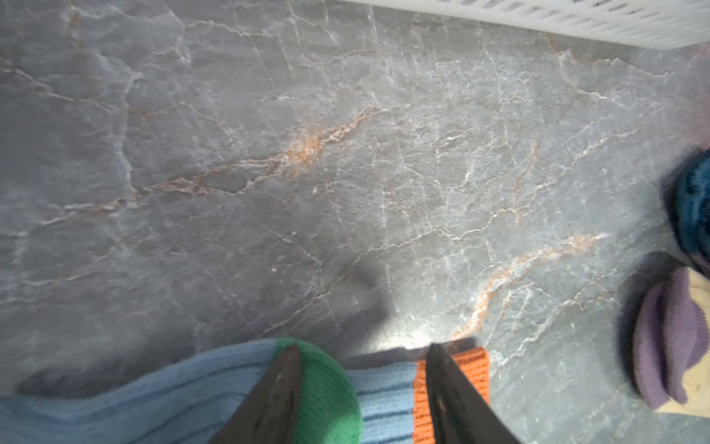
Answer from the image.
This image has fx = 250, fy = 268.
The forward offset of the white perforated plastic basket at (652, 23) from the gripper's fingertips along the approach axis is 8.4 centimeters.
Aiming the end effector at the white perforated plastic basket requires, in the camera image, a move up.
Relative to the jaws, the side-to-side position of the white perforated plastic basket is 14.2 centimeters to the right.
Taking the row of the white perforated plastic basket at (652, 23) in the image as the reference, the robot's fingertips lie below it.
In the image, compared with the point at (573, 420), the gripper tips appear higher.
